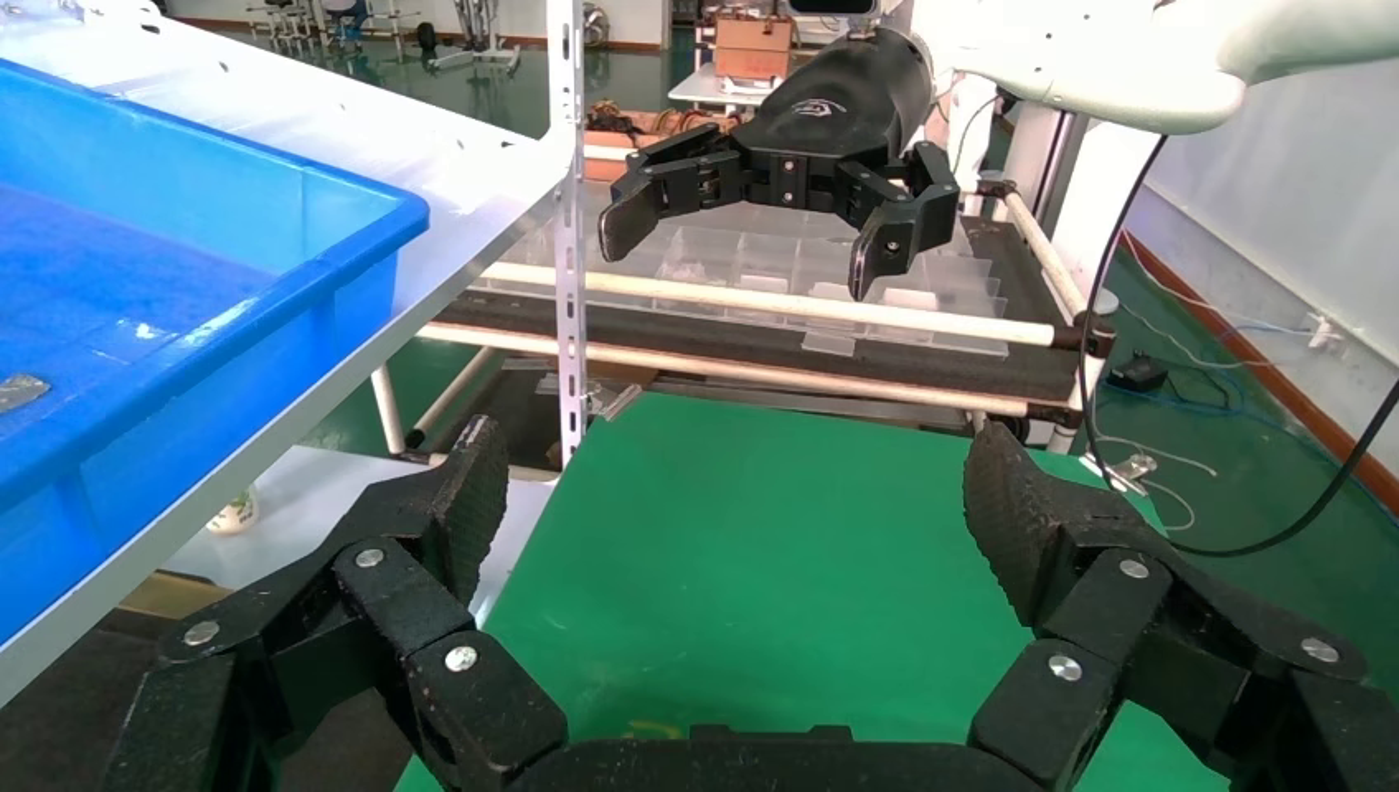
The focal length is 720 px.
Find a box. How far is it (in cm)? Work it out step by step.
Location: (754, 40)
Edges: (716, 48), (791, 48)
Size in pixels = 791 - 716 = 75 px
Real size: about 29.4 cm
Depth = focal length * real size / size in pixels = 720 * 29.4 / 75 = 282.2 cm
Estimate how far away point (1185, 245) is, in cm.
271.8
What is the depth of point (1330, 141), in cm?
213.8
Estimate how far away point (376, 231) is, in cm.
31.8
